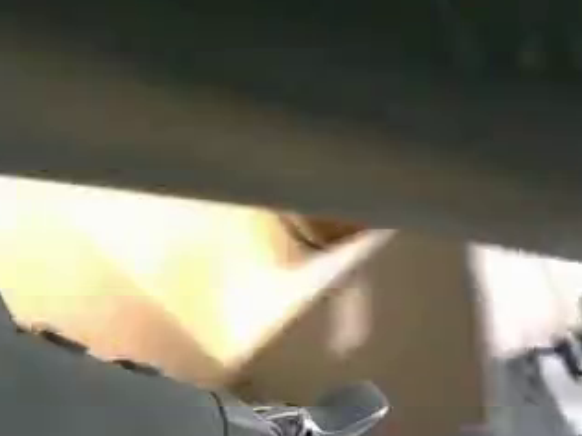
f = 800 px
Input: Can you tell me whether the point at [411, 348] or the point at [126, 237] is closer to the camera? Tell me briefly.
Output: That's the point at [411, 348].
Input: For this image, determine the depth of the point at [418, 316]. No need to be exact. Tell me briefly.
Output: Close to 45 centimetres.
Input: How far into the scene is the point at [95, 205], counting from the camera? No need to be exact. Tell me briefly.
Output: I'd estimate 57 centimetres.
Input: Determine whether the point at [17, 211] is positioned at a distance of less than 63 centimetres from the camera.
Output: Yes.
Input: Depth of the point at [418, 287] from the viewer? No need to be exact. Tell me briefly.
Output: The camera is 47 centimetres from the point at [418, 287].
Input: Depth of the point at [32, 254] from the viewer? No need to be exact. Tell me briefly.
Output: Estimated at 50 centimetres.
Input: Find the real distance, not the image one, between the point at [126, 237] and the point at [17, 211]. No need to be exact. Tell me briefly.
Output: Straight line: 10 centimetres.
